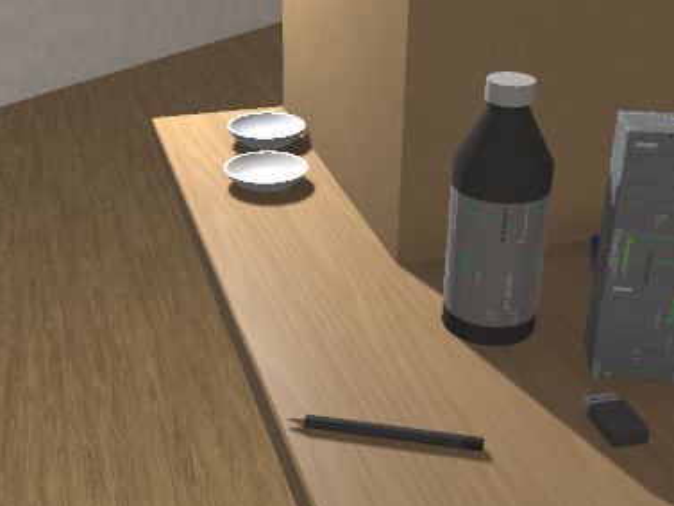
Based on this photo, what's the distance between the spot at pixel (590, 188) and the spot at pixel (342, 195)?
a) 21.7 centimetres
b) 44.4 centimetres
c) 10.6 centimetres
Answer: a
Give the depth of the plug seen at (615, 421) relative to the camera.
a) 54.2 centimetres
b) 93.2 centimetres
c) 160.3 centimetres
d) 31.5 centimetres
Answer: a
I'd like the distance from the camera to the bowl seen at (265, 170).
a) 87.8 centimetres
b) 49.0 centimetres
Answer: a
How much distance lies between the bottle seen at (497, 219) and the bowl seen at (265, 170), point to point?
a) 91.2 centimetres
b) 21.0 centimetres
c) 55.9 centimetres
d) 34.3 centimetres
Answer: d
